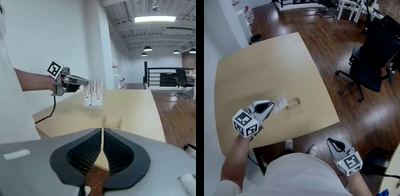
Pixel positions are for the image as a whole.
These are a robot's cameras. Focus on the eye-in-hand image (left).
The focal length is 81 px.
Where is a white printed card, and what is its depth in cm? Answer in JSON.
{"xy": [92, 93], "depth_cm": 38.7}
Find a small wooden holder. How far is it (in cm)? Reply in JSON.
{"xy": [112, 123], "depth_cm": 43.1}
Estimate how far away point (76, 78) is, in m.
0.354
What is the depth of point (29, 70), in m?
0.575
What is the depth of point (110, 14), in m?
2.244
